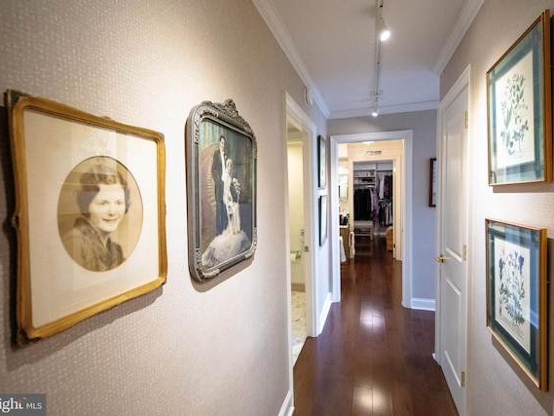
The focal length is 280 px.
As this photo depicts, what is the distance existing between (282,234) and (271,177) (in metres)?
0.41

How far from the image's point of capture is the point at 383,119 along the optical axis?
341 centimetres

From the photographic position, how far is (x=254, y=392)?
4.57ft

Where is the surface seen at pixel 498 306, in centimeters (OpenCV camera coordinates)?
(100, 44, 118)

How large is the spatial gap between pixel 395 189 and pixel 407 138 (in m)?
2.65

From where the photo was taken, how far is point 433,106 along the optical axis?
3193 mm

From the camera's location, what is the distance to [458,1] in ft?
4.92

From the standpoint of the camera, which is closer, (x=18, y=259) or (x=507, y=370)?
(x=18, y=259)

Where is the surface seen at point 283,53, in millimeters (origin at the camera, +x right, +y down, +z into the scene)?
(51, -1060, 1883)

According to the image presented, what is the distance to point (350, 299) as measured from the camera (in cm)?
378

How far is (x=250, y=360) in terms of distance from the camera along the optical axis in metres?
1.36

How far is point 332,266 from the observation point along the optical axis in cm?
366

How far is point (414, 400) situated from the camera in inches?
75.7

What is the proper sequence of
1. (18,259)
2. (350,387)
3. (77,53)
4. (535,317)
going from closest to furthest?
(18,259) → (77,53) → (535,317) → (350,387)

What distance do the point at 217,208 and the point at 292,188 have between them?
3.13 m

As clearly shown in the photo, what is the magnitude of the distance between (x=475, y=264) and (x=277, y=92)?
1.55 m

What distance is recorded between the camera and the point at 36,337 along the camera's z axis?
1.62 ft

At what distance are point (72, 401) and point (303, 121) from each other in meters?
2.21

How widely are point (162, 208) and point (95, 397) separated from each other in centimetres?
45

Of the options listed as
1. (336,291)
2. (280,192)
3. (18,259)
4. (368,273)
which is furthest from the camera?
(368,273)

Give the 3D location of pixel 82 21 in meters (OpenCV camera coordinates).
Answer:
(-0.40, -0.38, 0.59)

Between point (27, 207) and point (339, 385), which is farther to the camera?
point (339, 385)
